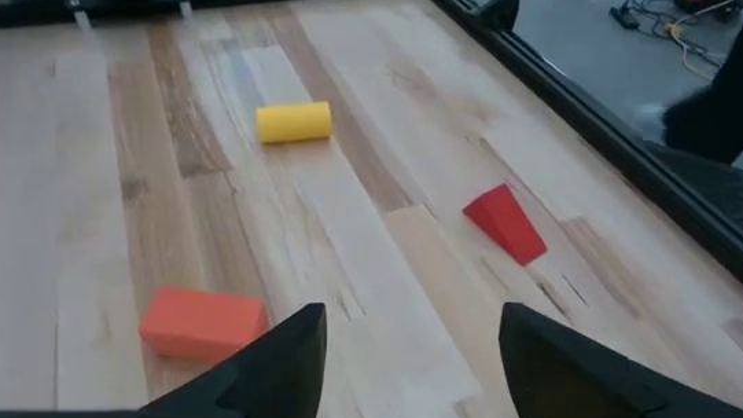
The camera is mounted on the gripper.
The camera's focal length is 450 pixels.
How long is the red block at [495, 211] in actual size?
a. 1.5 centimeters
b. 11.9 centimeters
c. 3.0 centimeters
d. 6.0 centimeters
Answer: d.
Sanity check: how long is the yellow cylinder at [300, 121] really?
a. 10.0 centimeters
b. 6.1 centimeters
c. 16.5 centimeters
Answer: b.
